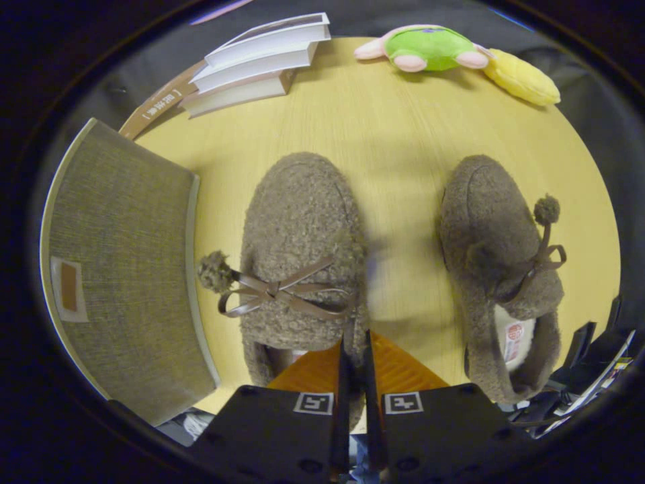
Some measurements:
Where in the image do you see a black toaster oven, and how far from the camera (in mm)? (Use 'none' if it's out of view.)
none
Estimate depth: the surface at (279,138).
211 millimetres
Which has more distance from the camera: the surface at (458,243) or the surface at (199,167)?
the surface at (199,167)
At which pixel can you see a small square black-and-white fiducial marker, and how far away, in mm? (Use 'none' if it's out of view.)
(314,402), 60 millimetres
